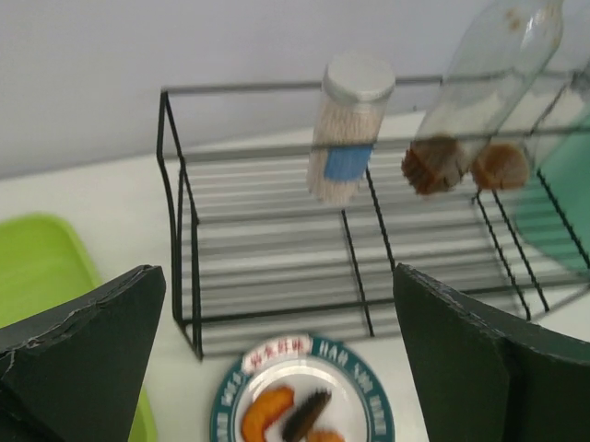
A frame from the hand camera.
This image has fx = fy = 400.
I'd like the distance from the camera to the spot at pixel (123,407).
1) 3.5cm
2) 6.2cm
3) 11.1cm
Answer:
3)
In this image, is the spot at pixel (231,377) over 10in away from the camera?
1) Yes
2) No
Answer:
1)
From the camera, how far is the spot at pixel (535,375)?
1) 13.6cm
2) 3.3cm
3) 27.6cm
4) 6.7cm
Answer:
4)
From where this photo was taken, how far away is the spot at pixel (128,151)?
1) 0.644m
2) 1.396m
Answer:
1)
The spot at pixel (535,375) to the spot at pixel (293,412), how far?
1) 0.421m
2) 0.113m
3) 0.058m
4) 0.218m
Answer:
1)
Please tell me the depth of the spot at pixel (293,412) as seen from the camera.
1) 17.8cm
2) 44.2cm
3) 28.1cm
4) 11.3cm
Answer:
2)
